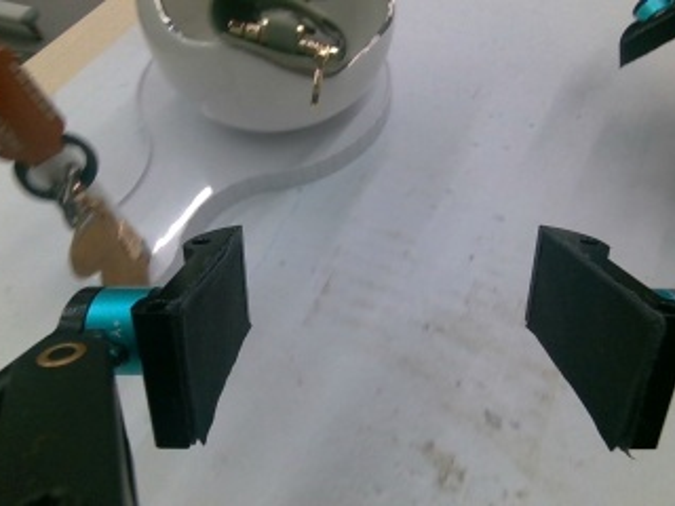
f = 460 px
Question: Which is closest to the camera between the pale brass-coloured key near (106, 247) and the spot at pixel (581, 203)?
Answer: The pale brass-coloured key near (106, 247).

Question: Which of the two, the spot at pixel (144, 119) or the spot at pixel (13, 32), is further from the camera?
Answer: The spot at pixel (13, 32).

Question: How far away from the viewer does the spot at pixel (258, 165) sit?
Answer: 0.263 m.

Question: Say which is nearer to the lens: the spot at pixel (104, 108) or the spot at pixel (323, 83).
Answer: The spot at pixel (323, 83).

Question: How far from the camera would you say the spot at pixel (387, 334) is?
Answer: 0.224 m.

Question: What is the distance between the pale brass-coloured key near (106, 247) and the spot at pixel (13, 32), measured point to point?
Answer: 1.603 m.

